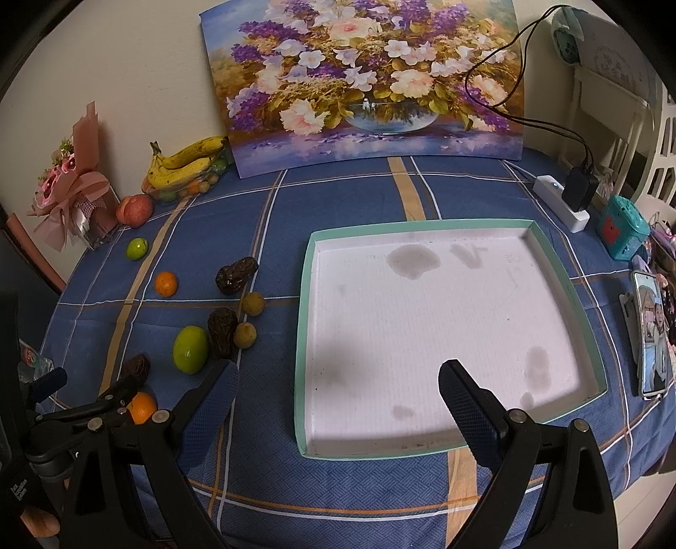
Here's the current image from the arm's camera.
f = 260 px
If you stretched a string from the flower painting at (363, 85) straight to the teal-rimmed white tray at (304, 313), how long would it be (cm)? 39.0 centimeters.
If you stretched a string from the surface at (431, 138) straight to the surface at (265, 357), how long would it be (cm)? 44.7 centimeters.
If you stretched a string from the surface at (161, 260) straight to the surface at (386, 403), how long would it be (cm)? 39.4 centimeters.
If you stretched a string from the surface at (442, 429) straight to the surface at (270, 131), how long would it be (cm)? 50.6 centimeters.
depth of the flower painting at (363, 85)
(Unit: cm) 33.6 centimeters.
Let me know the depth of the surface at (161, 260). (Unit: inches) 14.0 inches.
